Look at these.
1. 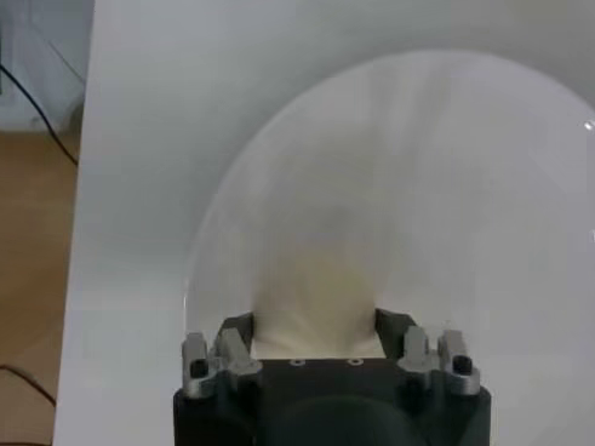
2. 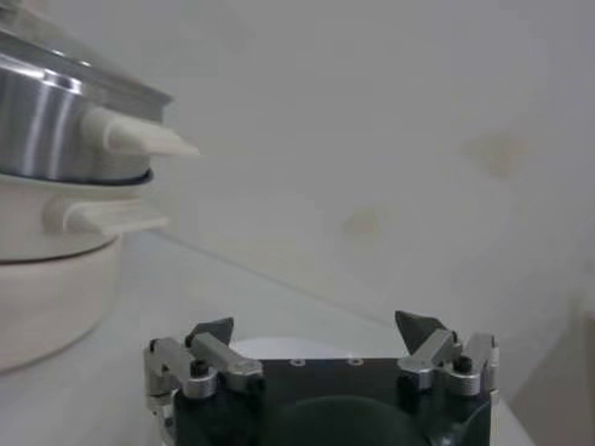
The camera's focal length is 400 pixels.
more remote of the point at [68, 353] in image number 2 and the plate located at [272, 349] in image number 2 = The plate located at [272, 349] in image number 2.
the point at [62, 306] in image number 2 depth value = 29.1 cm.
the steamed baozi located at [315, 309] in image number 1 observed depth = 25.1 cm.
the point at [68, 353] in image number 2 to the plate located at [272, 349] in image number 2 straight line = 18.1 cm.
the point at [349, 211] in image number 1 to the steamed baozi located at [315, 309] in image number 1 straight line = 6.5 cm.
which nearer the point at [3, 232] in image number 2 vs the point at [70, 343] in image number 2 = The point at [3, 232] in image number 2.
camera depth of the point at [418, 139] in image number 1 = 24.3 cm.
